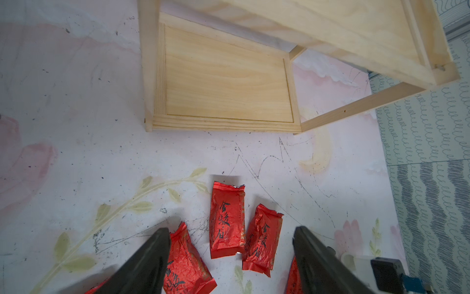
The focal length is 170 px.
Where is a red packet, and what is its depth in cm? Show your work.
Location: (227, 203)
Opposite edges: (209, 220), (244, 219)
Apparent size = sqrt((244 - 209)^2 + (220 - 219)^2) = 35 px
Real size ≈ 5.3 cm
Distance from the camera = focal length * real size / apparent size = 170 * 5.3 / 35 = 25.7 cm
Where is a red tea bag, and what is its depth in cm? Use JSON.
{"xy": [188, 278], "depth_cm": 20.7}
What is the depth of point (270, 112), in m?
0.330
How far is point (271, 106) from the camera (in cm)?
33.3
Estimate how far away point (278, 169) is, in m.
0.338
